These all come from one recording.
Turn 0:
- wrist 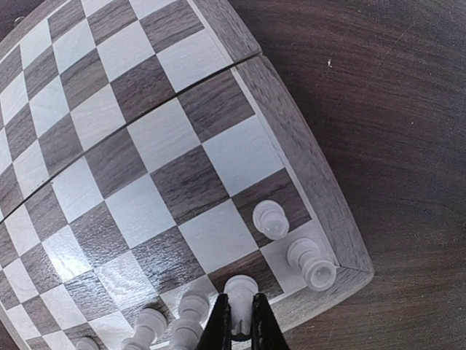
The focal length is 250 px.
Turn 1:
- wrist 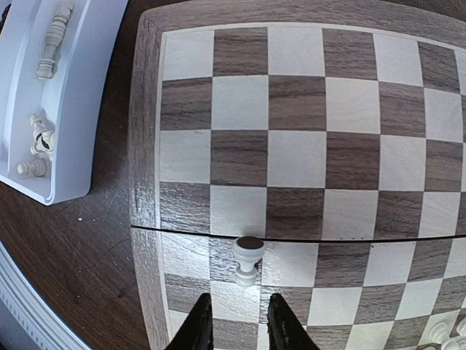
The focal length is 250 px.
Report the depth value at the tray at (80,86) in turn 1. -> 0.143 metres
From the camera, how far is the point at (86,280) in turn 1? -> 0.190 metres
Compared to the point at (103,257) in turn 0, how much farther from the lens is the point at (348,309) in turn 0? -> 0.025 metres
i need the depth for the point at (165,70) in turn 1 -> 0.134 metres
